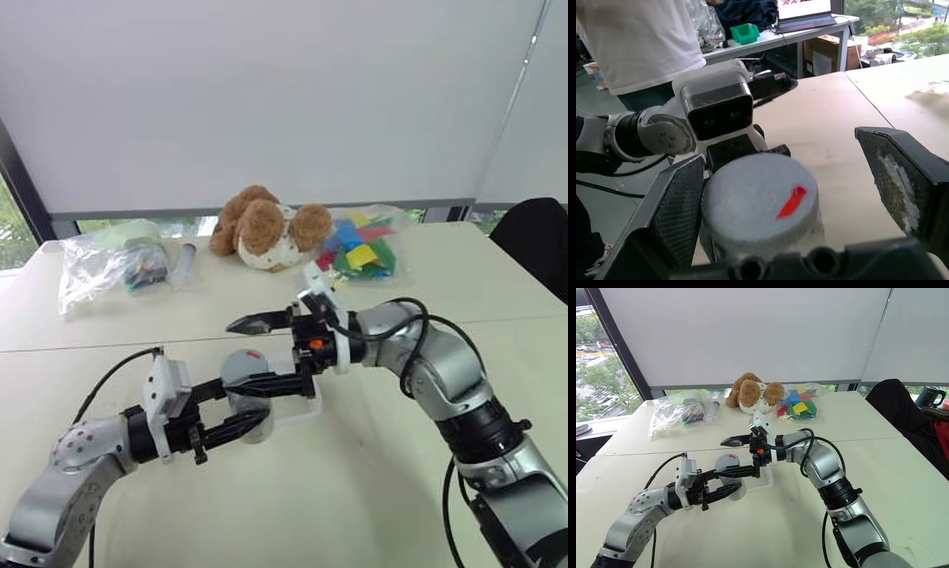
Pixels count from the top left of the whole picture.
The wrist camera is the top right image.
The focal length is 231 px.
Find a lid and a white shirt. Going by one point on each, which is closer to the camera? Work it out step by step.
Lid: at (759, 201), depth: about 8.5 cm
White shirt: at (646, 35), depth: about 83.2 cm
Compare the depths: 8.5 < 83.2
Answer: lid
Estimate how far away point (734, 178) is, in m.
0.09
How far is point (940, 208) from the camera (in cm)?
5.9
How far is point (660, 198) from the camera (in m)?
0.07
